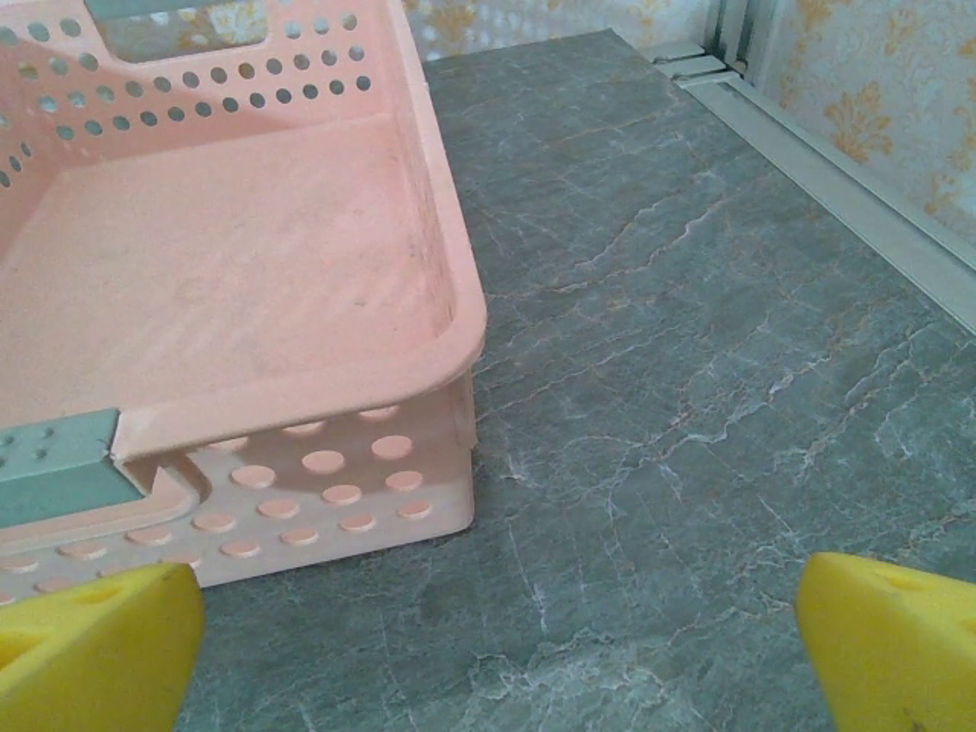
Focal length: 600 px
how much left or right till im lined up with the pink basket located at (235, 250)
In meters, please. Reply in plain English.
0.12 m to the left to line up with the pink basket located at (235, 250).
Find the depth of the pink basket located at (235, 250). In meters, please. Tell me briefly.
Close to 0.27 m.
